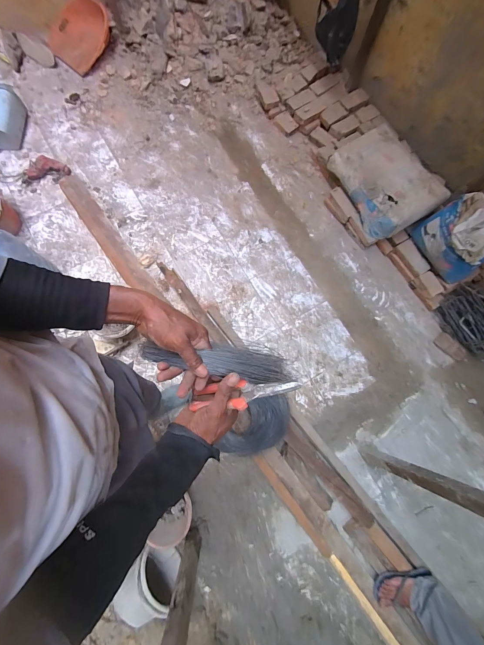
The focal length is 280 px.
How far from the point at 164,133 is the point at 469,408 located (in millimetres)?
2184

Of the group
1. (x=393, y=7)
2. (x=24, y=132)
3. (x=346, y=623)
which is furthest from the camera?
(x=24, y=132)

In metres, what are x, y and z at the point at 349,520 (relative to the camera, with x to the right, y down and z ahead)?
(0.476, 0.888, 1.296)

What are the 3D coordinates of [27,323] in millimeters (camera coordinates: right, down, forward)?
(-281, 1, 361)

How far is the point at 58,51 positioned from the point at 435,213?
2405 millimetres

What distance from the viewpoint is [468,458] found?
1.325m

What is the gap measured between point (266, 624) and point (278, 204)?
1.931 m

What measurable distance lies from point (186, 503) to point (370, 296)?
1.284 m

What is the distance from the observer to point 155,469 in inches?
15.04

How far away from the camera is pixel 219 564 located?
1189 mm

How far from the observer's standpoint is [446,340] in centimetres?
145.3

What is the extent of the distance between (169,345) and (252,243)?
1.212m

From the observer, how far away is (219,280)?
4.822 ft

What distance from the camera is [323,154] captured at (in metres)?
1.598

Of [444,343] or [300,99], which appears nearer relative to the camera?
[444,343]

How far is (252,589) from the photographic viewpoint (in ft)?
3.850

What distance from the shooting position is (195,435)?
39.8 centimetres

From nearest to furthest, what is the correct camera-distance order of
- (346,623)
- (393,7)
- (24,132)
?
1. (346,623)
2. (393,7)
3. (24,132)

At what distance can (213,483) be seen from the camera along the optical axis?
1289 millimetres

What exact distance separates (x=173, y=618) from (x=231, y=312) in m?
1.093

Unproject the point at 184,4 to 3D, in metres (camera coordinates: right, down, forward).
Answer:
(-0.352, -1.929, 1.700)

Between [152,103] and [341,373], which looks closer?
[341,373]

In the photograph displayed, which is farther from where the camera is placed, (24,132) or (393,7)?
(24,132)
